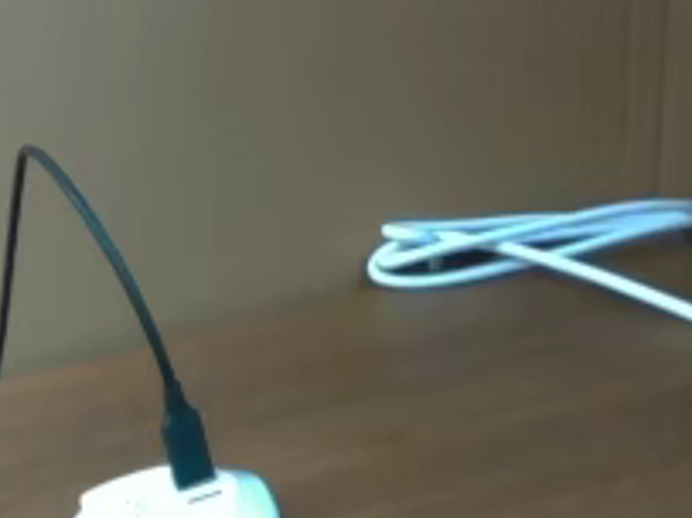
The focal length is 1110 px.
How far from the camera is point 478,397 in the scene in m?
0.538

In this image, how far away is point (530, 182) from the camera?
2.336ft

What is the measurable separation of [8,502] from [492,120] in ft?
1.215

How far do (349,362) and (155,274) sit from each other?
0.129 meters

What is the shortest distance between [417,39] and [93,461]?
30.7cm

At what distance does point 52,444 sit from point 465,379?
20.7 centimetres

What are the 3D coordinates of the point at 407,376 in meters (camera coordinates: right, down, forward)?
(0.030, 0.060, 0.564)

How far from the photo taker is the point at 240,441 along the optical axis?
0.514 m

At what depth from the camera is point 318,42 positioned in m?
0.630

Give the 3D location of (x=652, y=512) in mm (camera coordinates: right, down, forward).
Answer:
(119, 100, 436)

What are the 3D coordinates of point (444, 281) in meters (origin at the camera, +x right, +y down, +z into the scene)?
(0.057, 0.015, 0.670)

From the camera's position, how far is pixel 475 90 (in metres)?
0.679

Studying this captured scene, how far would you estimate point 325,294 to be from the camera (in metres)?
0.676

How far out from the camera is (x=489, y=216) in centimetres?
70.6

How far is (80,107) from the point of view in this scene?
586 mm

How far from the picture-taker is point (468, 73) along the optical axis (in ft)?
2.207
